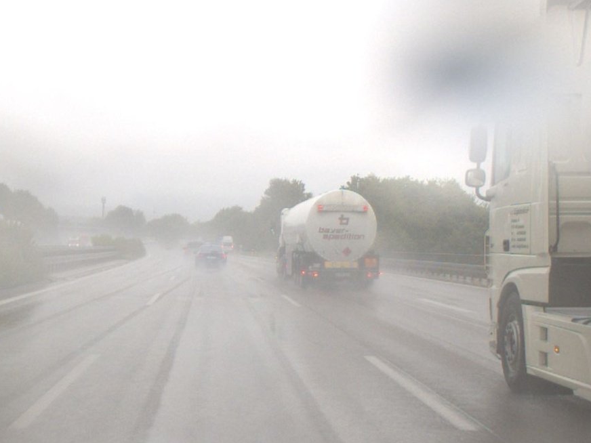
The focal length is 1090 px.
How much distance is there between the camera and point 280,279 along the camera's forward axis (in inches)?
1419

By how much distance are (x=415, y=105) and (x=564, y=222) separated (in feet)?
17.2

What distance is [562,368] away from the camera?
10.0 metres

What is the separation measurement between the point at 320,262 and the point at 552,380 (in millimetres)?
25659

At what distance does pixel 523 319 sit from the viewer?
37.9 feet

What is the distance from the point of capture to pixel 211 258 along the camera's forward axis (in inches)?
2321

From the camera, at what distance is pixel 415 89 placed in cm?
1513

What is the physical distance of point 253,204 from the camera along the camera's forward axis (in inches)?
1421

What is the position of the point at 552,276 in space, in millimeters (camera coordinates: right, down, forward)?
(2420, 497, 10465)

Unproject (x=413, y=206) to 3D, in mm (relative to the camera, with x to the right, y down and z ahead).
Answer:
(3835, -465, 36011)

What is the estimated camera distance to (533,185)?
11173 mm

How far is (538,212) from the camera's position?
433 inches

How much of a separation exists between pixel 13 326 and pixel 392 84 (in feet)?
77.0

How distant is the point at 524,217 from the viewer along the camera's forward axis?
1164 centimetres

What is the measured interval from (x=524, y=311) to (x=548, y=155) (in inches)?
65.8

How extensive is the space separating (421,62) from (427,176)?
69.9 feet

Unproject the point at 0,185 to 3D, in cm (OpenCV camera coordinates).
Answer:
(-963, -110, 3533)
